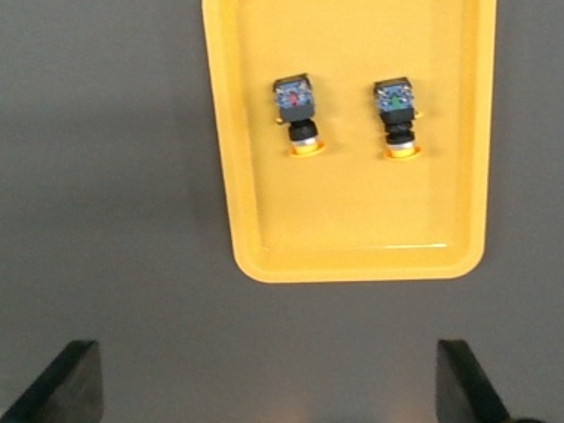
Compared with point (440, 25), is point (89, 321) closer to the camera? Format: JSON
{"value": false}

Distance of point (68, 419) from the lens, in cm? Format: JSON
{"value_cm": 13.7}

From where the camera stands, is point (95, 201) or point (304, 53) closer? Format: JSON
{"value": "point (304, 53)"}

Determine whether point (375, 408) is positioned farther from the camera than point (230, 14). Format: JSON
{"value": true}

